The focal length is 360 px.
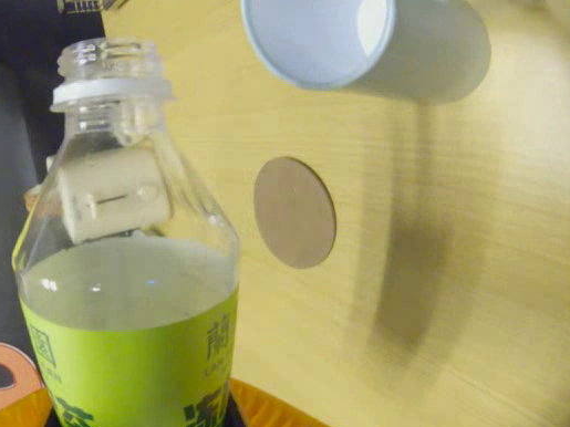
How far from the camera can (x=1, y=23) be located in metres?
0.45

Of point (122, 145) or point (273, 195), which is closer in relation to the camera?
point (122, 145)

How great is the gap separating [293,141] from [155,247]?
25.3cm

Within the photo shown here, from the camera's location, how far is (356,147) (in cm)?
25.0

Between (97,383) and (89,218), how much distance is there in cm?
4.7

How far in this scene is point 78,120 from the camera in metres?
0.08

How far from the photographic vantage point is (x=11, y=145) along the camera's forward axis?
1.710 ft

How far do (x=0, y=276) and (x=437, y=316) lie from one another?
75.5 centimetres

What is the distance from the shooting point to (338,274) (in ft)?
0.98

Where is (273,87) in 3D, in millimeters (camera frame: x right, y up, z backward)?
(-2, 130, -309)

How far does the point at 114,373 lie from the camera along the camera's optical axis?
0.226 ft

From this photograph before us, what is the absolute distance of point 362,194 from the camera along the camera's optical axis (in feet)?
0.84

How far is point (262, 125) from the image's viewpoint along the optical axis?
1.138 feet

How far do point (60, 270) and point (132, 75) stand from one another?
6.1cm

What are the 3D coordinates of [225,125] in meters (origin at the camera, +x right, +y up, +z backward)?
(-0.065, 0.120, -0.410)

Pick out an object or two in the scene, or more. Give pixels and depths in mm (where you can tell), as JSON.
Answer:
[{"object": "pale wooden bench", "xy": [490, 297]}, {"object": "round brown coaster", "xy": [294, 211], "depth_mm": 338}, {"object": "green label", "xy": [131, 381], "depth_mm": 71}]

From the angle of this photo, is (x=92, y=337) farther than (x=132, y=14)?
No

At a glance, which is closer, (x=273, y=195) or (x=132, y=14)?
(x=273, y=195)
